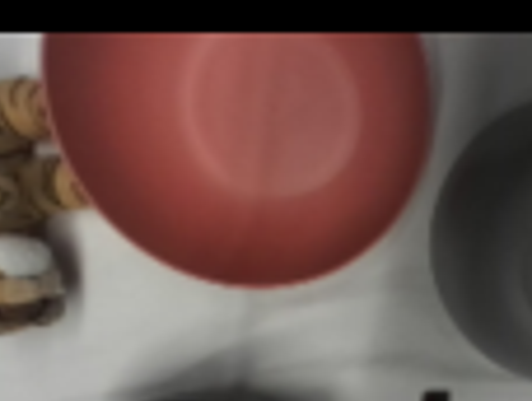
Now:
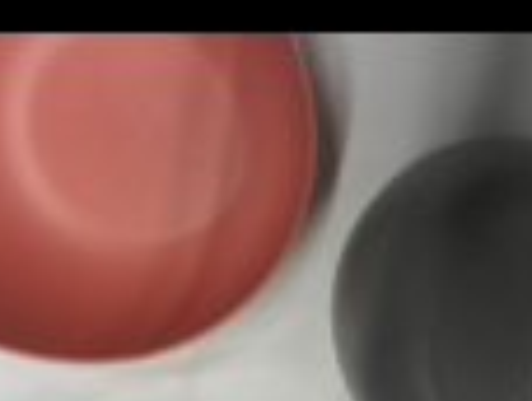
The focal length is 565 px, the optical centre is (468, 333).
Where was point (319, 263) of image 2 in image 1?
[420, 205]
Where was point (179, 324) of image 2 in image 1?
[326, 256]
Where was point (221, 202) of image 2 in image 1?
[343, 161]
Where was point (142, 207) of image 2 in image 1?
[282, 168]
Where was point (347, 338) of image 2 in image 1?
[450, 265]
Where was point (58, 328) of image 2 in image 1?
[236, 263]
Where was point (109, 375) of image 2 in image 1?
[258, 305]
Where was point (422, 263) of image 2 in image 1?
[514, 200]
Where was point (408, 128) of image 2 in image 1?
[490, 91]
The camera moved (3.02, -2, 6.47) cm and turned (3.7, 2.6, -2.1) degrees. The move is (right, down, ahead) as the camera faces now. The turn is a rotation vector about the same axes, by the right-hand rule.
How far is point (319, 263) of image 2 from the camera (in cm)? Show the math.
In image 1: (420, 205)
Lens distortion: small
Corrected for the turn = (420, 205) rotated by (-3.7, -2.6, 2.1) degrees = (399, 240)
Parallax in x = 399 - 319 = 80 px
Pixels from centre = 399 - 468 = -69 px
Depth = (focal length × move right - pixels from centre × move ahead) / parallax = (565 × 3.02 - (-69) × 6.47) / 80 = (1706.3 - (-446.43)) / 80 = 2152.73 / 80 = 26.9 cm
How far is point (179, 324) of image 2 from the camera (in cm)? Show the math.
In image 1: (326, 256)
Lens distortion: small
Corrected for the turn = (326, 256) rotated by (-3.7, -2.6, 2.1) degrees = (302, 287)
Parallax in x = 302 - 179 = 123 px
Pixels from centre = 302 - 468 = -166 px
Depth = (focal length × move right - pixels from centre × move ahead) / parallax = (565 × 3.02 - (-166) × 6.47) / 123 = (1706.3 - (-1074.02)) / 123 = 2780.32 / 123 = 22.6 cm
